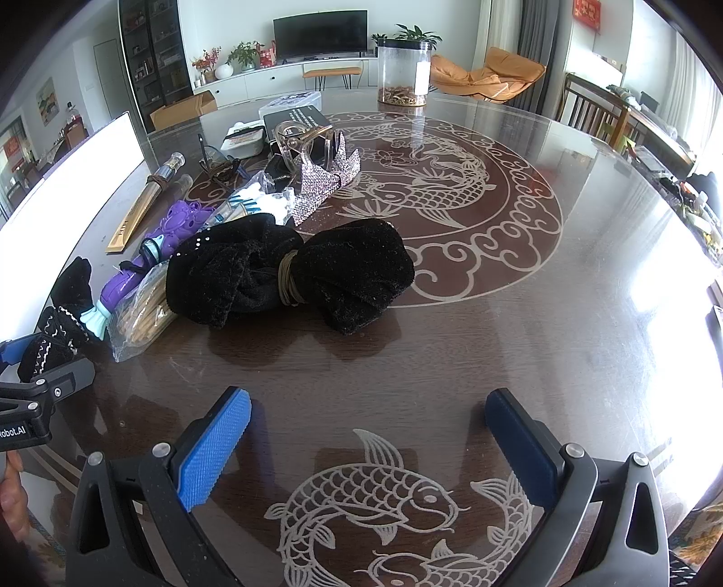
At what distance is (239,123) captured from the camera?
275 millimetres

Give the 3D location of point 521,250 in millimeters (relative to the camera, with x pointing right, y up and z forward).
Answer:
(104, 40, 162)

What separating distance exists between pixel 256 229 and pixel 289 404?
0.080m

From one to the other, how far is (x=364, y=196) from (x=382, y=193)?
0.014 m

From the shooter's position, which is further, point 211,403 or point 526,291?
point 526,291

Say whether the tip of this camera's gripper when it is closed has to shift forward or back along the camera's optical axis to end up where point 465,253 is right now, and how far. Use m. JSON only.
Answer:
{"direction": "forward", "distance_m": 0.030}

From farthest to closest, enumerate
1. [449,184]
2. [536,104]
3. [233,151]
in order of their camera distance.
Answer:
[536,104]
[233,151]
[449,184]

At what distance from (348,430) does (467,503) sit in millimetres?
58

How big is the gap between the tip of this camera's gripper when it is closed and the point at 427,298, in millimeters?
53

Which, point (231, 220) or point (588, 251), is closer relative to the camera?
point (231, 220)

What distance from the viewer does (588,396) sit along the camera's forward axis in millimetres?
106

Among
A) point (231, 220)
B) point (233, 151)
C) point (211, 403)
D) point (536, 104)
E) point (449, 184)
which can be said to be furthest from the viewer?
point (536, 104)

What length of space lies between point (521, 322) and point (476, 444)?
2.73 inches

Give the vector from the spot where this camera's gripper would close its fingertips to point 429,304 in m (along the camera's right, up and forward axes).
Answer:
(0.031, 0.039, 0.009)

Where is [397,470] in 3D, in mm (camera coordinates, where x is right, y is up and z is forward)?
(13, -63, 96)

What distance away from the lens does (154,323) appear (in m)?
0.117

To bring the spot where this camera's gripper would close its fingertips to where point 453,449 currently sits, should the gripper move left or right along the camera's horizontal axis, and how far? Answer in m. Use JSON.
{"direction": "right", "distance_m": 0.034}

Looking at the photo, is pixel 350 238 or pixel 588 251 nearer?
pixel 350 238

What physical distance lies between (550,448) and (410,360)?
72 millimetres

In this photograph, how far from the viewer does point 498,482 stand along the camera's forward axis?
0.294 feet

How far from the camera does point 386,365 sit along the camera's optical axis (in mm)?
121

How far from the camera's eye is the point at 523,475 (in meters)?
0.067

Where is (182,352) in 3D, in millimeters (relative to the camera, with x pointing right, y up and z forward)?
(-96, -22, 123)

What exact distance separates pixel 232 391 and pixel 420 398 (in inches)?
3.04

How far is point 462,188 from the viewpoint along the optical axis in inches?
7.90

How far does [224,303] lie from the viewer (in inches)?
4.32

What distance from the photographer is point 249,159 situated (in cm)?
23.9
